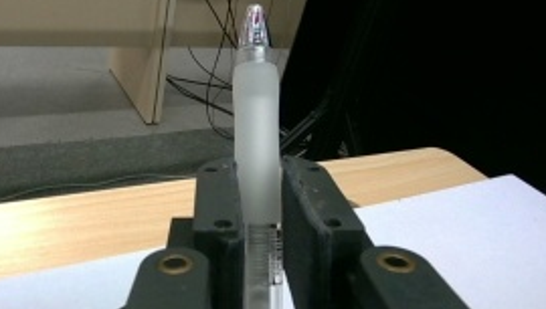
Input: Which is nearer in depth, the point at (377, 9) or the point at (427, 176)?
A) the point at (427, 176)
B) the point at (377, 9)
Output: A) the point at (427, 176)
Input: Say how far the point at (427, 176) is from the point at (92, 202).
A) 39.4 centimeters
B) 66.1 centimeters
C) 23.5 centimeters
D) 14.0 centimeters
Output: A) 39.4 centimeters
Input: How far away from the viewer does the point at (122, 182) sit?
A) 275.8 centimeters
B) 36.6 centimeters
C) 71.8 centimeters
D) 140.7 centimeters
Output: D) 140.7 centimeters
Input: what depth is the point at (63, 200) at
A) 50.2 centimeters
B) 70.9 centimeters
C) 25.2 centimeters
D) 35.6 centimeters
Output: D) 35.6 centimeters
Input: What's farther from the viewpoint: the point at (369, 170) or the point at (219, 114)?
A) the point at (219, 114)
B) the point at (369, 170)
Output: A) the point at (219, 114)
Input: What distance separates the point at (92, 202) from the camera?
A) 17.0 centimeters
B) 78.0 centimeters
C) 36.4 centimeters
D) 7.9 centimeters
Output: C) 36.4 centimeters
